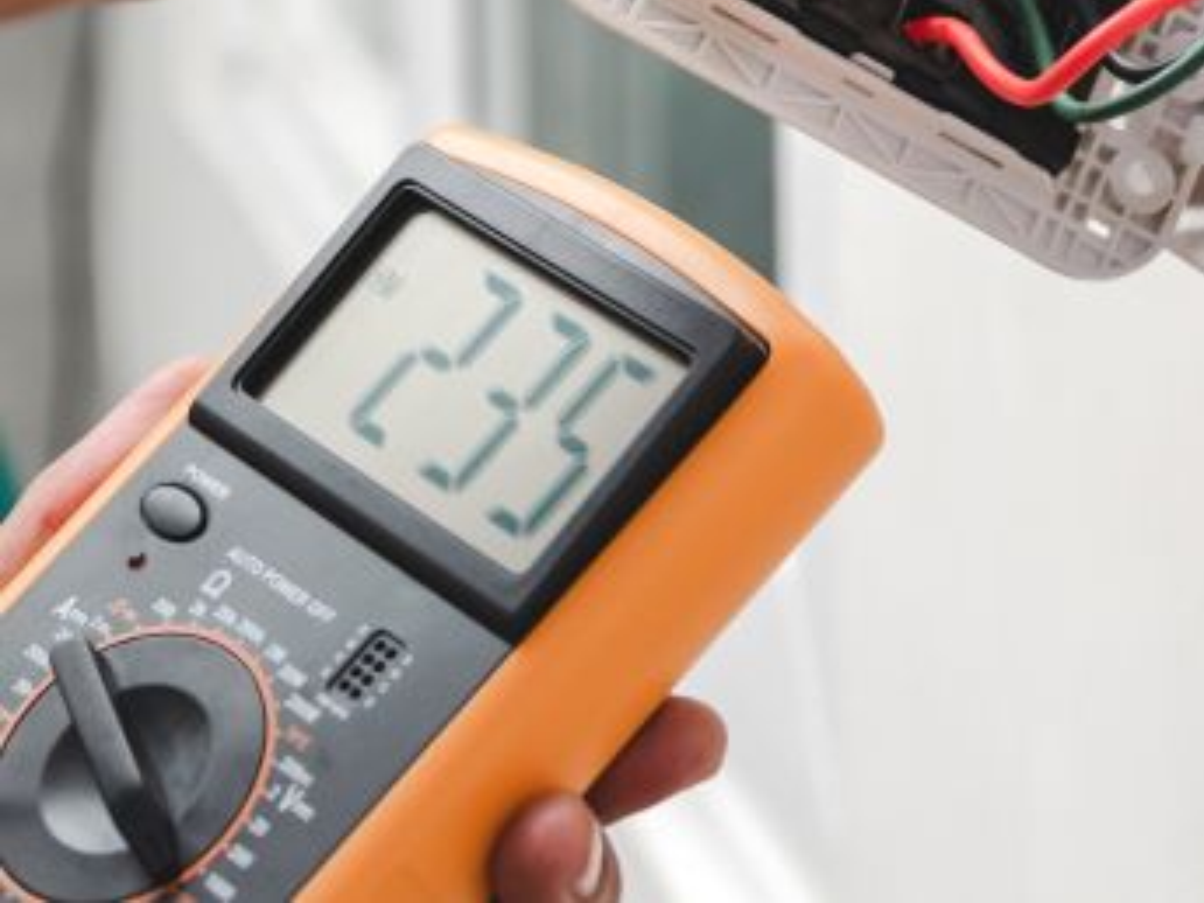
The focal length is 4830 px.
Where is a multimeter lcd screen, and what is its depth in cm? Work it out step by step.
Location: (474, 390)
Endpoints: (313, 334), (631, 442)
Size in the image = sqrt((631 - 313)^2 + (442 - 334)^2) = 336 px
True size: about 6.2 cm
Depth = focal length * true size / size in the image = 4830 * 6.2 / 336 = 89.1 cm
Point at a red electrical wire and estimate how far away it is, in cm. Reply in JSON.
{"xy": [1093, 40], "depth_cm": 79.4}
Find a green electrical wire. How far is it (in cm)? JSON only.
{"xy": [1048, 50], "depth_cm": 81.6}
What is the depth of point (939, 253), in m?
1.02
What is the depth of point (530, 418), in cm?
87.8
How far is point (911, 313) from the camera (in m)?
1.04
